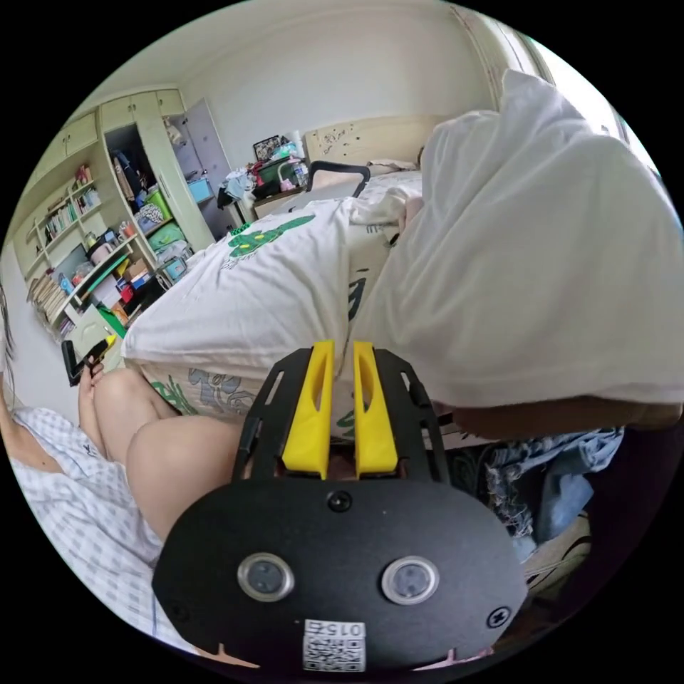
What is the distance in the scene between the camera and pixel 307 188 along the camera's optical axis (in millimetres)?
1385

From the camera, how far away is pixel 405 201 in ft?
1.078

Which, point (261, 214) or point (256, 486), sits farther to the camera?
point (261, 214)

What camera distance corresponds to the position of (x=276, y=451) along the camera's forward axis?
0.061 meters

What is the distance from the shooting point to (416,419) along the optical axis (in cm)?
7.2

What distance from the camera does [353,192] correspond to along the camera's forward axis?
0.876m

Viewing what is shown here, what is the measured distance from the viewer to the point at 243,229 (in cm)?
66.6

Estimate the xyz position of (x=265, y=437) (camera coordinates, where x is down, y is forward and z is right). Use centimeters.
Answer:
(3.3, 6.5, -2.8)

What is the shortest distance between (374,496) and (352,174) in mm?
1948

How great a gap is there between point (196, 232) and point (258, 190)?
0.988 metres

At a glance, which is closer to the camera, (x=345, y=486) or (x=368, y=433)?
(x=345, y=486)

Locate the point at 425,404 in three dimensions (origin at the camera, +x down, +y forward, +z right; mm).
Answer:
(25, 78, 35)

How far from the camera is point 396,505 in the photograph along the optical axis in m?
0.042

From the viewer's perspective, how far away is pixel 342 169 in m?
1.303

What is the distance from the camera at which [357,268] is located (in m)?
0.326

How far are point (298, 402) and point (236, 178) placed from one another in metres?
2.538

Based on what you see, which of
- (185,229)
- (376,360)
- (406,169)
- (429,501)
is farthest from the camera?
(185,229)

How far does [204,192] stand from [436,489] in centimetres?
339.8

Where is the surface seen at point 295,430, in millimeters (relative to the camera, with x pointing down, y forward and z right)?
(31, 68, -17)

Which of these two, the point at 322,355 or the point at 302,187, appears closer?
the point at 322,355

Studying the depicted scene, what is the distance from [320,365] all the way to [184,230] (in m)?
2.821

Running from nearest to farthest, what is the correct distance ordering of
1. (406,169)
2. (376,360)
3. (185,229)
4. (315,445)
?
(315,445)
(376,360)
(406,169)
(185,229)

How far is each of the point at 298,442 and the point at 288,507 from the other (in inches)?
0.97
